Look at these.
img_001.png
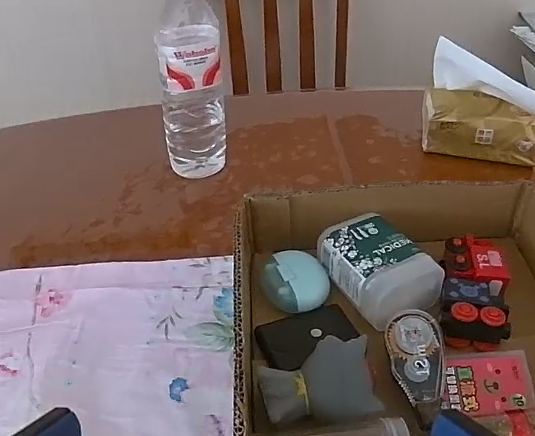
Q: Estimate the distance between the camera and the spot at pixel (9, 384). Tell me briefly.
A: Estimated at 0.371 m.
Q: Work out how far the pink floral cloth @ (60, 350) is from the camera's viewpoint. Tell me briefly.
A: Roughly 0.394 m from the viewpoint.
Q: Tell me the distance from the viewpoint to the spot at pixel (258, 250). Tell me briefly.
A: 0.451 m, roughly.
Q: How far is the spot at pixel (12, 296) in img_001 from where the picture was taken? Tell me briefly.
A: 0.439 m, roughly.
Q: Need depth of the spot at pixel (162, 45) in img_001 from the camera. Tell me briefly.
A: Somewhere near 0.477 m.
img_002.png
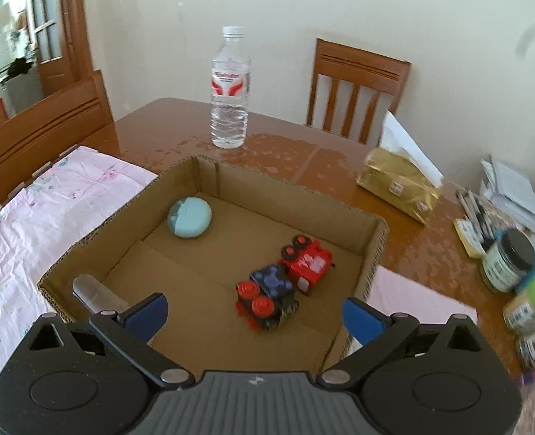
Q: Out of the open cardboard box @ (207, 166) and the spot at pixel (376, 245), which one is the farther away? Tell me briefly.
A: Probably the open cardboard box @ (207, 166).
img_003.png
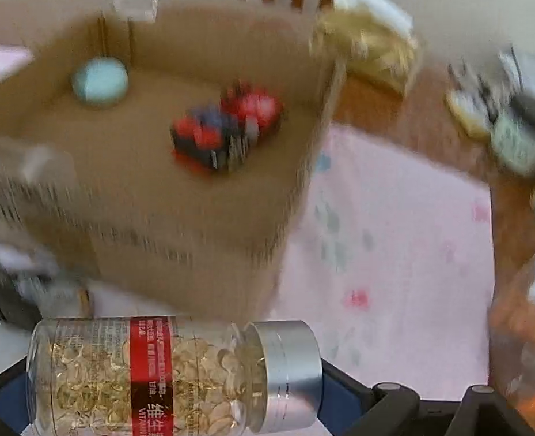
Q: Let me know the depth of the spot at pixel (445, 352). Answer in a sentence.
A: I'd say 0.269 m.
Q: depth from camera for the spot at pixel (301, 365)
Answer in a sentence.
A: It's roughly 0.114 m from the lens.
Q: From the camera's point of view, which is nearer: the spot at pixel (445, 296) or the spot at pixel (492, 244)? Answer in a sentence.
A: The spot at pixel (445, 296) is the nearer one.
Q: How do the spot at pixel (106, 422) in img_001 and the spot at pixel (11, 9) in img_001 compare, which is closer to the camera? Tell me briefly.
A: Closer: the spot at pixel (106, 422) in img_001
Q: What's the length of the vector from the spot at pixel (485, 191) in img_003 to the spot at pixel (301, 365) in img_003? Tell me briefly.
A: Approximately 0.359 m.
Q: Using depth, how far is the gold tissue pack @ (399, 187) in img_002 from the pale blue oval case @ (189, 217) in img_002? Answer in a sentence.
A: It's about 0.298 m.
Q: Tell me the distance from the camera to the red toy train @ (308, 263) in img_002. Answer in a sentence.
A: It's 0.260 m away.
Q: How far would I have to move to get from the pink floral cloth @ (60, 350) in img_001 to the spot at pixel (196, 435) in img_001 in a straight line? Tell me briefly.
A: Somewhere around 0.134 m.
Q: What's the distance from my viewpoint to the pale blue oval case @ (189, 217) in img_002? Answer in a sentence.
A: The depth is 0.303 m.
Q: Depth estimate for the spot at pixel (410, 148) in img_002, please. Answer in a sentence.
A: It's 0.332 m away.
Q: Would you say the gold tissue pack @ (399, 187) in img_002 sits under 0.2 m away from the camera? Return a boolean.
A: false
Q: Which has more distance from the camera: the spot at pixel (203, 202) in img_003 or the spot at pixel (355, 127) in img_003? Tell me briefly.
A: The spot at pixel (355, 127) in img_003.
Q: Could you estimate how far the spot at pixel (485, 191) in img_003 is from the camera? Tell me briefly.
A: 0.395 m.
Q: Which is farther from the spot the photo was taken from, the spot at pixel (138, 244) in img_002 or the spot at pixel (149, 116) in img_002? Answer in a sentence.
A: It would be the spot at pixel (149, 116) in img_002.
